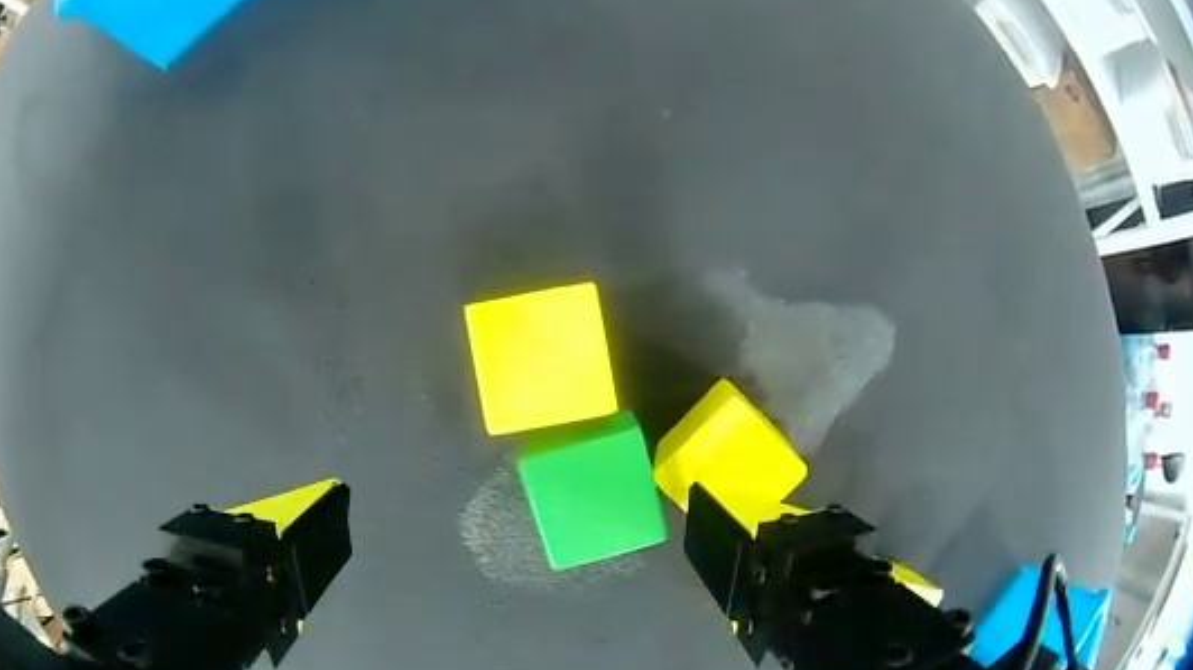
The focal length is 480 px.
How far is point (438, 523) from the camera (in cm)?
12.8
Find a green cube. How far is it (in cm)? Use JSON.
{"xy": [593, 494], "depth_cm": 9.8}
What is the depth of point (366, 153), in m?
0.13
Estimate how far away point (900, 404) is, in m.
0.12
